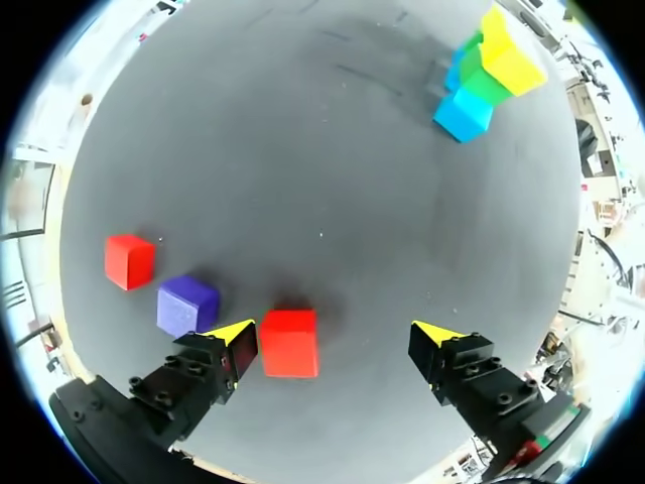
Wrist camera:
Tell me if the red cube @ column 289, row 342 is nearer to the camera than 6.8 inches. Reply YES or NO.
YES
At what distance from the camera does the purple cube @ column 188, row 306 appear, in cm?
Approximately 9.3 centimetres
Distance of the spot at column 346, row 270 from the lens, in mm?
Approximately 128 millimetres
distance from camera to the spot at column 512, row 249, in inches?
Approximately 5.5 inches
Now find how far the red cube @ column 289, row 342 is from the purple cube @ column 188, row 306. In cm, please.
Approximately 5.9 centimetres
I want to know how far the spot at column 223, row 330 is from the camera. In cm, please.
Approximately 8.4 centimetres
